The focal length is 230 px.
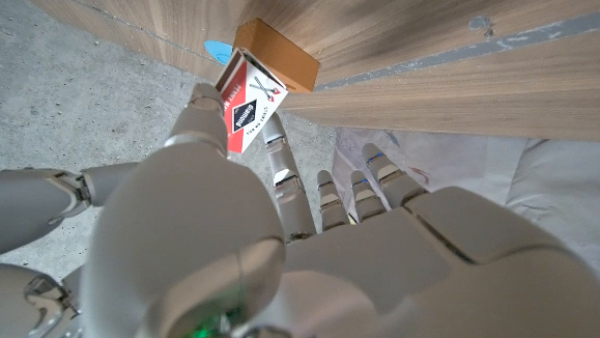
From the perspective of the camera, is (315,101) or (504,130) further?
(315,101)

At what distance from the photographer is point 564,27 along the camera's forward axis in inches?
5.62

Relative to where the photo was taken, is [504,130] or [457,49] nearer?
[457,49]

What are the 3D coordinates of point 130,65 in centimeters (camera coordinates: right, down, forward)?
(-42.7, -23.9, 58.6)

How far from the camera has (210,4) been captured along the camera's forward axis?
9.81 inches

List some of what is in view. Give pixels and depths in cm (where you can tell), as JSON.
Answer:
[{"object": "wooden block", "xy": [278, 55], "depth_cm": 26.8}, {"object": "match box", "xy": [252, 103]}]

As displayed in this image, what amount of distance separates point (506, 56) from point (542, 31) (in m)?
0.034

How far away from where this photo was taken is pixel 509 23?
0.152 m

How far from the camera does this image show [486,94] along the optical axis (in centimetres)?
25.5

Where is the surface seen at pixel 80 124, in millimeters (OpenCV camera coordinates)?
(-525, -97, 560)

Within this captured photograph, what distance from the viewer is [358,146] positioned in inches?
26.41

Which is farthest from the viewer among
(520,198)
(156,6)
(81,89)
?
(81,89)

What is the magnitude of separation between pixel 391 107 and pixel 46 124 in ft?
2.461

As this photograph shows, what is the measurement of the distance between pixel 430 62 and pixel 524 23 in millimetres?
81

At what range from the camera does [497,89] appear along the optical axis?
9.33 inches

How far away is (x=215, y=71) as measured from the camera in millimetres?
526

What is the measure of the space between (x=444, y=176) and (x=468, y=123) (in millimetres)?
109

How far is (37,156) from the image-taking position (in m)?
0.534
